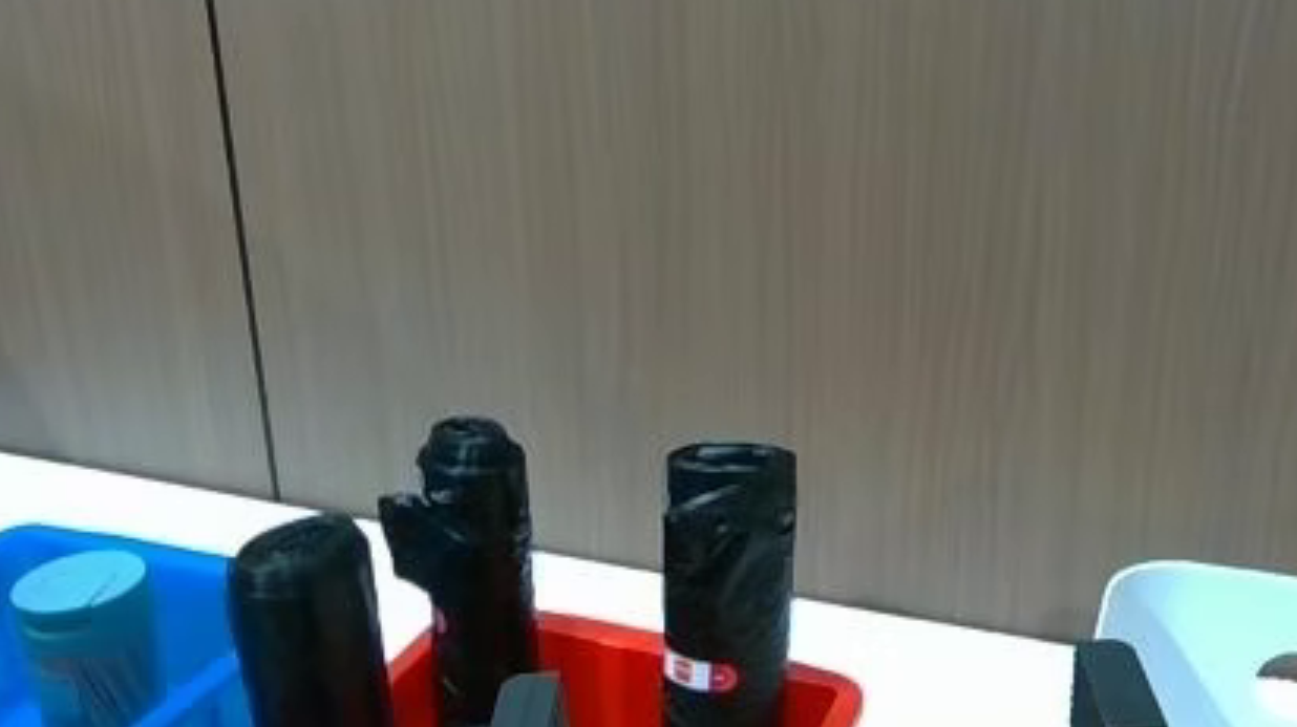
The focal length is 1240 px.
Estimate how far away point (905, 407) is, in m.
0.604
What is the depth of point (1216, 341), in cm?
55.0
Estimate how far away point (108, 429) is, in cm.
76.3
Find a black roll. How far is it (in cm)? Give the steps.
Pixel: (728, 524)
Edges: (667, 669), (783, 670)
Size in the image = √((783 - 667)² + (670 - 669)²) = 116 px
Real size ≈ 4.1 cm
Distance = focal length · real size / size in the image = 1240 · 4.1 / 116 = 43.8 cm
